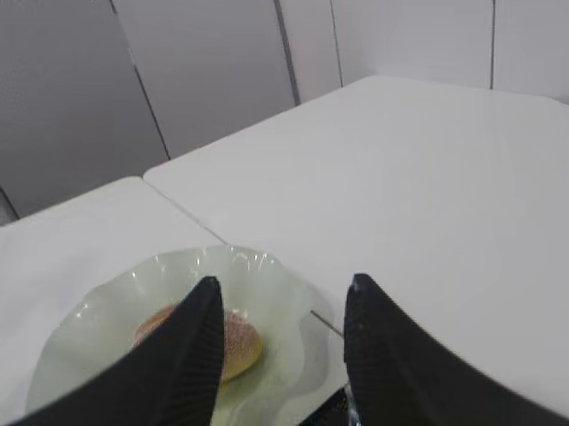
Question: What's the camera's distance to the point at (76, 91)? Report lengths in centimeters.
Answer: 107.7 cm

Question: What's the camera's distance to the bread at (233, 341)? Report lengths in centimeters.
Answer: 33.9 cm

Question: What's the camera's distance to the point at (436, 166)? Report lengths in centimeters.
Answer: 61.1 cm

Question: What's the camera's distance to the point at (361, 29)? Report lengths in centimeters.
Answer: 100.8 cm

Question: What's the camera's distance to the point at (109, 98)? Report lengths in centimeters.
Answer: 111.9 cm

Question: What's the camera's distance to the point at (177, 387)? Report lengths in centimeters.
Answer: 7.2 cm

